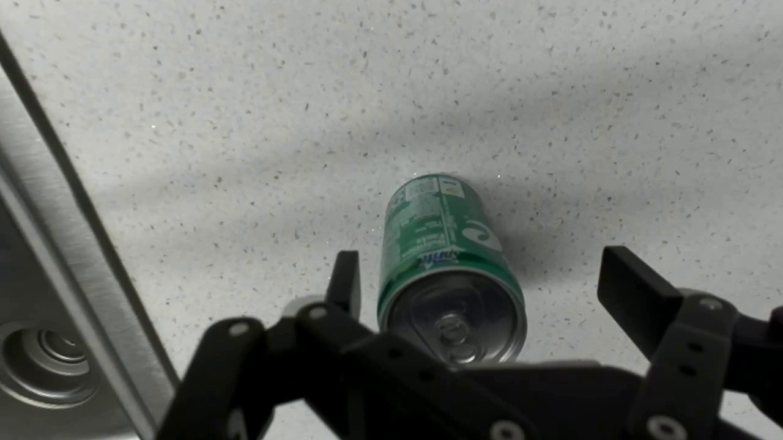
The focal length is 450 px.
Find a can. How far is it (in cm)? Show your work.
Location: (449, 298)
Edges: (381, 268), (510, 268)
Span in the image = 510 − 381 = 129 px
Actual span ≈ 5.0 cm
Depth = focal length × actual span ÷ span in the image = 450 × 5.0 ÷ 129 = 17.4 cm
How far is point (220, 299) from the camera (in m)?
0.279
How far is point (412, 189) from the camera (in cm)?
22.7
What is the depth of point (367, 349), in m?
0.092
